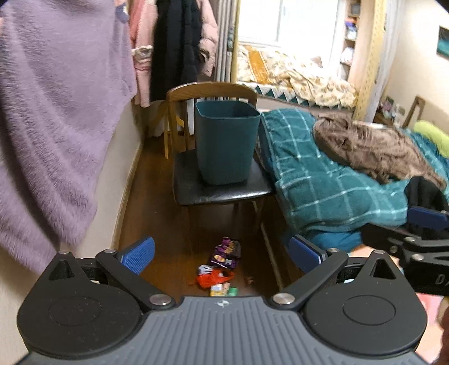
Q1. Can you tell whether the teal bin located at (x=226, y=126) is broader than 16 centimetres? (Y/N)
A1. Y.

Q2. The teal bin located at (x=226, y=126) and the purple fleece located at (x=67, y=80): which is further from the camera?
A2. It's the teal bin.

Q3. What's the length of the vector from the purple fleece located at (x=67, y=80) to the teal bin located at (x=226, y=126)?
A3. About 19.4 inches, straight-line.

